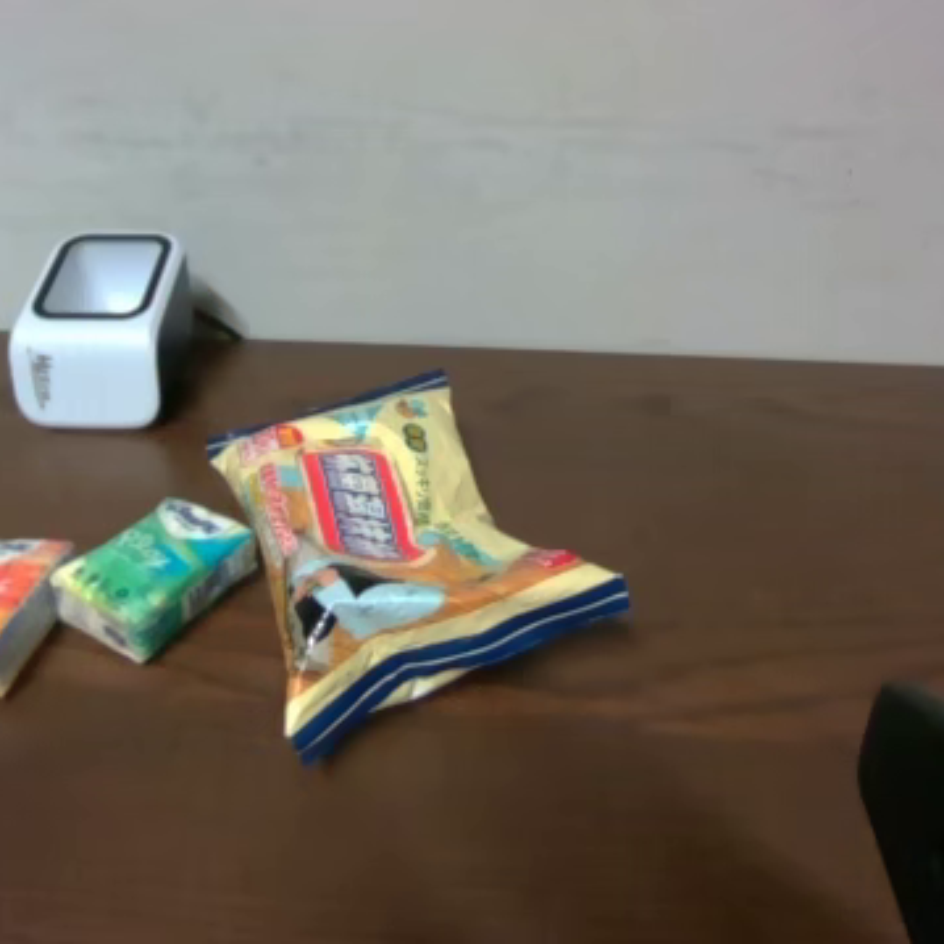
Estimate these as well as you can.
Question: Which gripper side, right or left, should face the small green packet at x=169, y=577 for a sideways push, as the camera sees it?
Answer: left

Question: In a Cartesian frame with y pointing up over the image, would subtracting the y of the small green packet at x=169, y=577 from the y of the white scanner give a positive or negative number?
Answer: positive

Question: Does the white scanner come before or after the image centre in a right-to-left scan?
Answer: after

